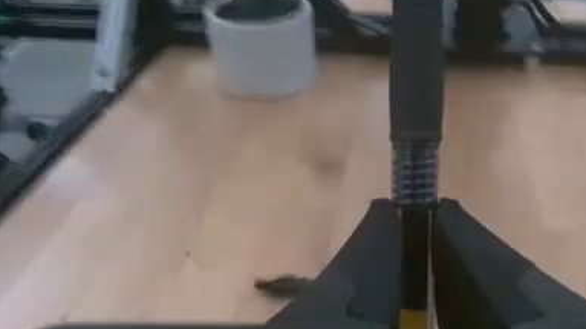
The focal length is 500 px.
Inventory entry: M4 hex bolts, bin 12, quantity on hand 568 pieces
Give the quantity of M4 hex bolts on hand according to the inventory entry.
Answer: There are 568 pieces of M4 hex bolts on hand.
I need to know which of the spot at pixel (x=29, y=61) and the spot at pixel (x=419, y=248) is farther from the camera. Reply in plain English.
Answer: My answer is the spot at pixel (x=29, y=61).
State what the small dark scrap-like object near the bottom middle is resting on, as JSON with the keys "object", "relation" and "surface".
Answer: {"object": "small dark scrap-like object", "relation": "on", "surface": "light wooden surface"}
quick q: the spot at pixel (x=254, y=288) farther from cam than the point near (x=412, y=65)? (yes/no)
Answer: yes
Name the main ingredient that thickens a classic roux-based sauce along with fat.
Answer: Wheat flour
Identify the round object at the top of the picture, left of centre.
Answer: It is a white, open-topped round container, like a cup or small pot.
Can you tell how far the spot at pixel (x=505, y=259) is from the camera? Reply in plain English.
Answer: The camera is 2.9 inches from the spot at pixel (x=505, y=259).
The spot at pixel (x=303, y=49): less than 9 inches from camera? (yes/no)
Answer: no
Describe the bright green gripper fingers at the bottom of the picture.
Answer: The gripper fingers at the bottom are not bright green but dark grey or black.
